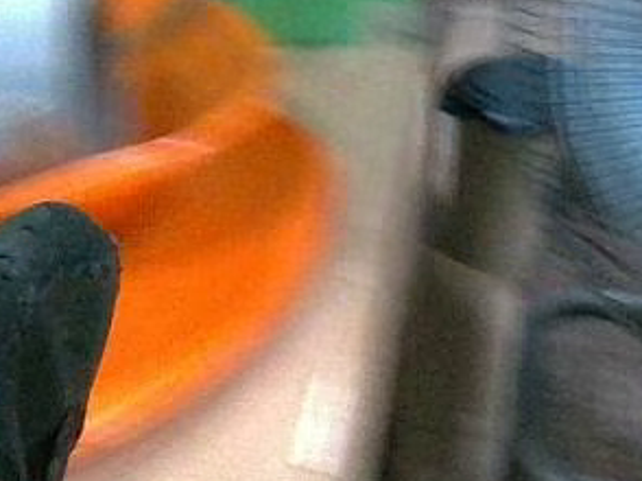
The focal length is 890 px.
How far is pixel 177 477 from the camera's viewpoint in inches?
9.01

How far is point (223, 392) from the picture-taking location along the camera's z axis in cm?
24.9

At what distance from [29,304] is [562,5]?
407 mm

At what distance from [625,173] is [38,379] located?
1.393 feet

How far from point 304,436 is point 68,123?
109 mm

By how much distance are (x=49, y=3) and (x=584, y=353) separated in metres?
0.486

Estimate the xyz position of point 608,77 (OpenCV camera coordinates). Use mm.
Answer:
(146, -83, 441)

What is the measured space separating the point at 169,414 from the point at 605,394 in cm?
43.1

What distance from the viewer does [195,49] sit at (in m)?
0.327

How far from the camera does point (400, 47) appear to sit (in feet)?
1.375

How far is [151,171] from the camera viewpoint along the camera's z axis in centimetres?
26.6

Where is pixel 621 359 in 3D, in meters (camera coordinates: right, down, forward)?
(0.213, 0.084, 0.626)

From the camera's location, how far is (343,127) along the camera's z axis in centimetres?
36.6

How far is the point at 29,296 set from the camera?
3.09 inches

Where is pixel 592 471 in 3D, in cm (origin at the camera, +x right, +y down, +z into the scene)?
(16.8, 14.1, 54.8)

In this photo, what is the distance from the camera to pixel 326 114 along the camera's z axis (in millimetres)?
375

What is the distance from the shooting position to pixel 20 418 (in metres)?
0.074
